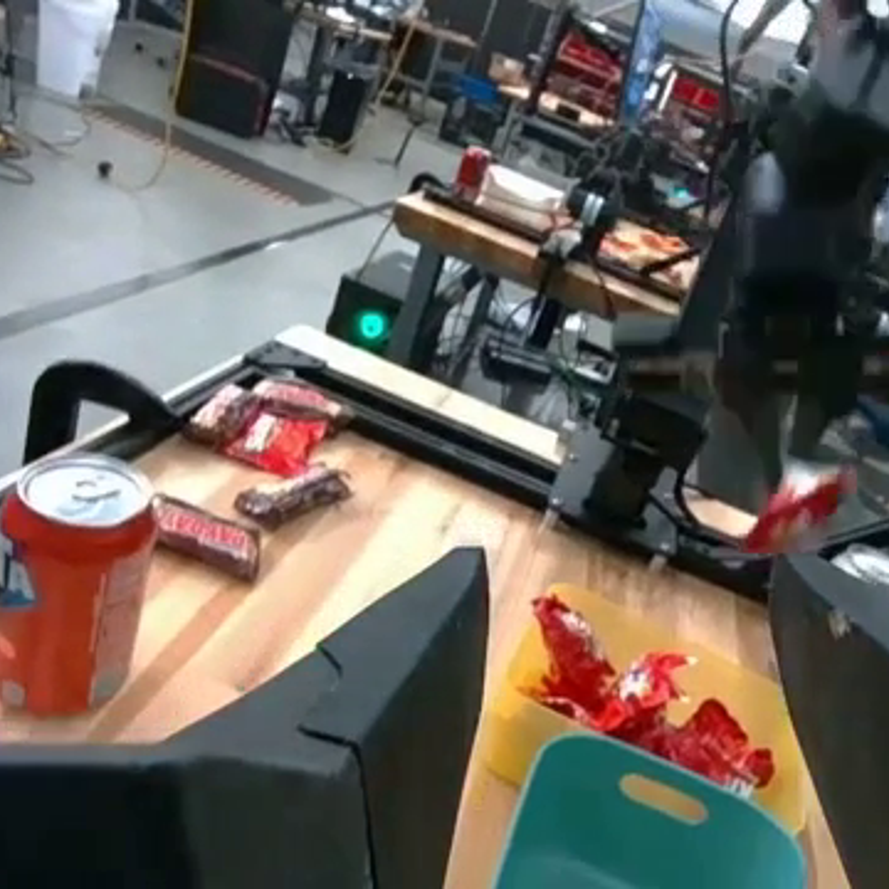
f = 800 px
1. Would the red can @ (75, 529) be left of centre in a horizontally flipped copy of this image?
No
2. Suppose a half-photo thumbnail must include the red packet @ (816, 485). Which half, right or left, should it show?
Right
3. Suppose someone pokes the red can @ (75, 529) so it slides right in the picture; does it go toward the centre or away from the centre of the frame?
Toward the centre
